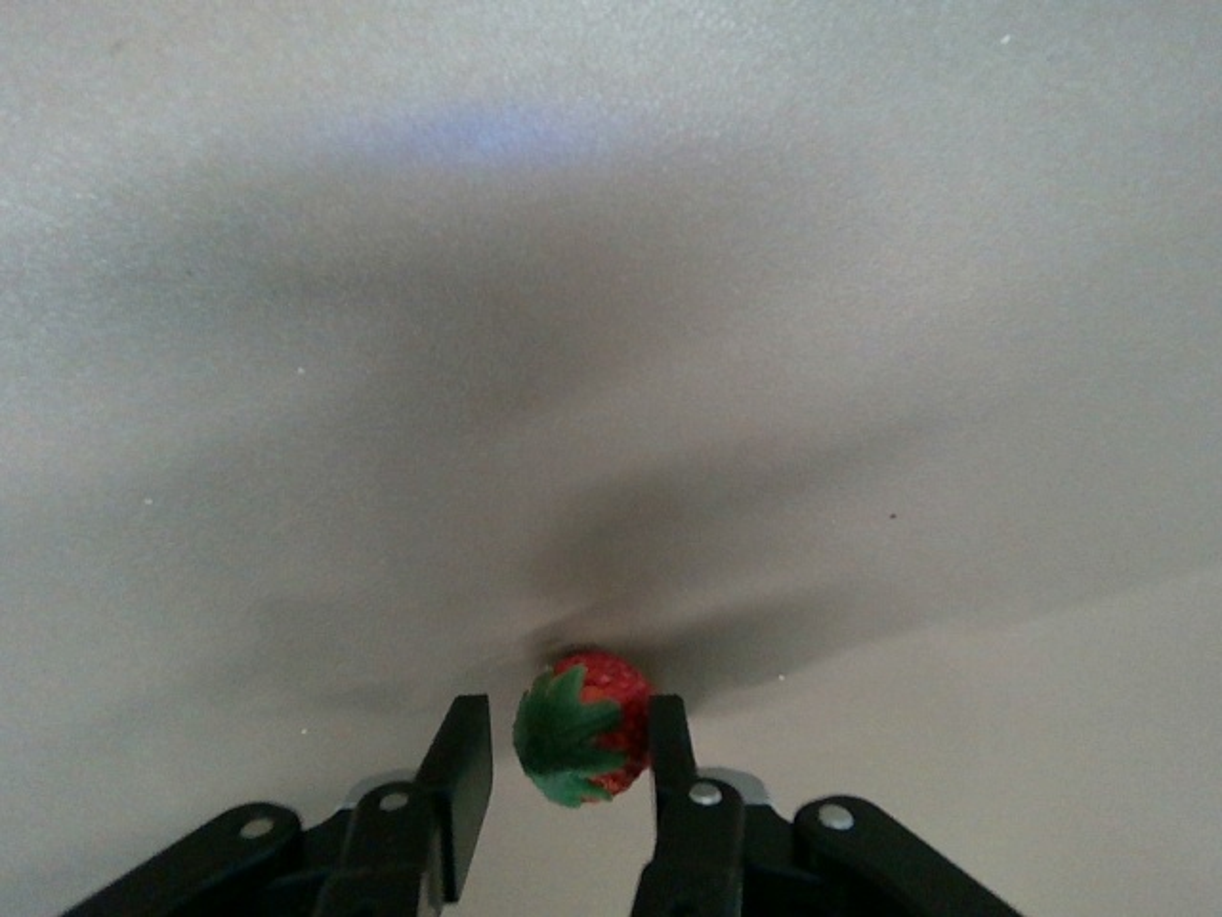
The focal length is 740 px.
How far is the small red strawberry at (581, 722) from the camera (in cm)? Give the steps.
Actual size ≈ 3.3 cm
Opposite edges: (577, 805), (586, 651)
Size in pixels = √((586 − 577)² + (805 − 651)²) = 154 px
Distance from the camera = focal length × actual size ÷ size in pixels = 740 × 3.3 ÷ 154 = 15.9 cm
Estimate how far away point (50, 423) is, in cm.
13.8
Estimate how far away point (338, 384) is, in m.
0.137
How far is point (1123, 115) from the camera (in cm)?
12.3
